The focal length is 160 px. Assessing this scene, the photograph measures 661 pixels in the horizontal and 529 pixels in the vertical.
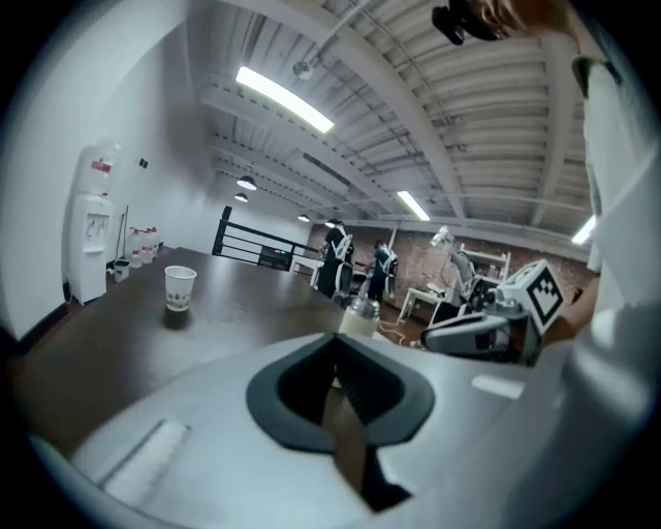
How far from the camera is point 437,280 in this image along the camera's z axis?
10.721 ft

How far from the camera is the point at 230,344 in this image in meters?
0.26

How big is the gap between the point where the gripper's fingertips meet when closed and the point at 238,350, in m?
0.27

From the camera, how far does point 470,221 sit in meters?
2.59

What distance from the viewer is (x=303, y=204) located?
17.979ft

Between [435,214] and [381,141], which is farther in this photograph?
[435,214]

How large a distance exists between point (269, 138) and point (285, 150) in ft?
1.51

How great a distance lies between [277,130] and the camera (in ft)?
6.78

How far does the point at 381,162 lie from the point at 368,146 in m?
0.46

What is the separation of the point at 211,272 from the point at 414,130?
7.232ft

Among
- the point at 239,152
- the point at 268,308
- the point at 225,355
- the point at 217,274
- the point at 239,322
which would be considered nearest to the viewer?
the point at 225,355

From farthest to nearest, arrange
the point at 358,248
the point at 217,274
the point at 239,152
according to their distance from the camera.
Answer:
the point at 358,248
the point at 239,152
the point at 217,274

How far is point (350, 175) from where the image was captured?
303.0cm

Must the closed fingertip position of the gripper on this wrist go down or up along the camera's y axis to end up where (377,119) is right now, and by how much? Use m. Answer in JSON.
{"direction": "up", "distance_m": 1.950}

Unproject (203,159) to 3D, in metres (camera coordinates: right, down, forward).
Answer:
(-3.261, -2.522, 2.913)

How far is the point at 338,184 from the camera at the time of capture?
11.538 ft

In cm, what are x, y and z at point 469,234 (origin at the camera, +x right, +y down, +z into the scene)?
(314.8, -54.4, 283.6)

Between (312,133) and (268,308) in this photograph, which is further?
(312,133)

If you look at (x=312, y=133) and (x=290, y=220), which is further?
(x=290, y=220)

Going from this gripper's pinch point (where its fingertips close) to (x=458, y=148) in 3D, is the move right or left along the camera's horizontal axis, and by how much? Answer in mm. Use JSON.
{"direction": "right", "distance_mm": 1749}

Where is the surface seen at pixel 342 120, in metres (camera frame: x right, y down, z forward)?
(0.165, -2.049, 1.863)

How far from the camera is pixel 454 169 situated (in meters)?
1.95

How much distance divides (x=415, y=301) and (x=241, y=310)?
394.9 cm

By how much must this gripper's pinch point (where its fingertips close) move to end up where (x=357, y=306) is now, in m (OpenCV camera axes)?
(0.034, 0.023, 0.126)

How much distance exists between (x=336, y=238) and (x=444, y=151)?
6.635ft

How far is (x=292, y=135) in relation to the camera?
2.22 metres

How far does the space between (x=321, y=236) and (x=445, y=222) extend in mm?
4085
